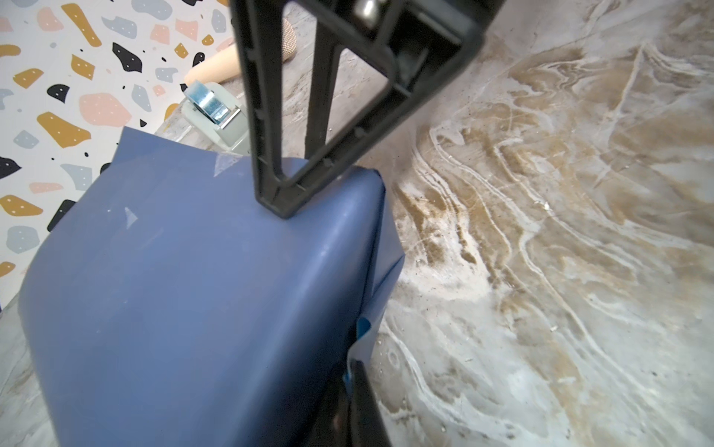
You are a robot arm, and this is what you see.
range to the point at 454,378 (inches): 4.7
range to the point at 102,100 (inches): 16.4
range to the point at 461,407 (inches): 4.4
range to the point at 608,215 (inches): 4.9
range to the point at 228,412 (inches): 2.9
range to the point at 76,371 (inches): 4.3
